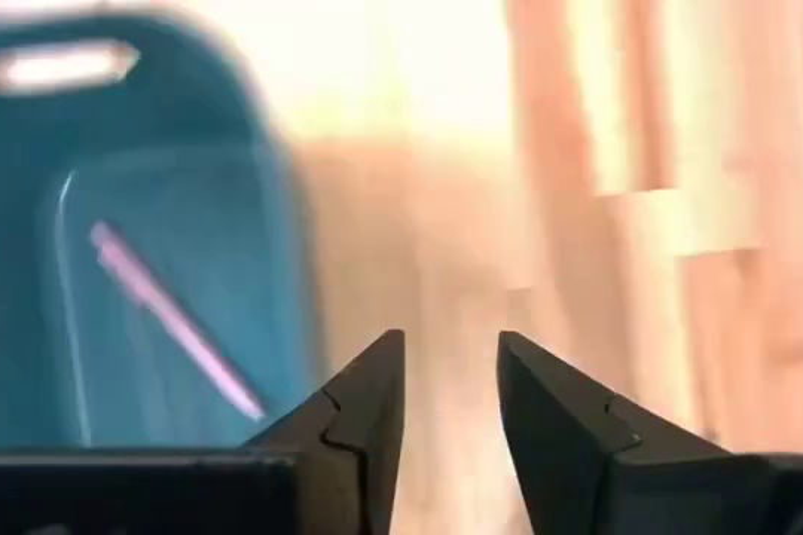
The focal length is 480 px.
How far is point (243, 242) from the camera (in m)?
0.282
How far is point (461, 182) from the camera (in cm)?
28.0
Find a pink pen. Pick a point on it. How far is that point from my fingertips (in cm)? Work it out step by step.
Where the fingertips would meet: pixel (459, 355), depth ≈ 11.0 cm
Pink pen: pixel (174, 321), depth ≈ 28.2 cm
Forward = object depth − fingertip depth = 28.2 − 11.0 = 17.2 cm
Right of the fingertips ≈ -15.2 cm
Down from the fingertips ≈ 1.1 cm
Distance = √(forward² + right² + down²) = √(17.2² + (-15.2)² + 1.1²) = 23.0 cm
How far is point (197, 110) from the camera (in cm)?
27.6
